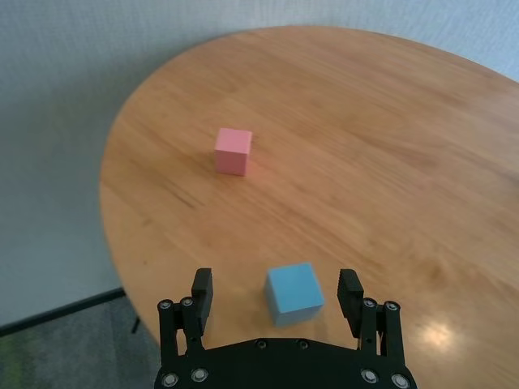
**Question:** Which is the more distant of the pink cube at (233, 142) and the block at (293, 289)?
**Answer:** It would be the pink cube.

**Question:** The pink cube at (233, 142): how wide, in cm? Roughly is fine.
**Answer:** About 3 centimeters across.

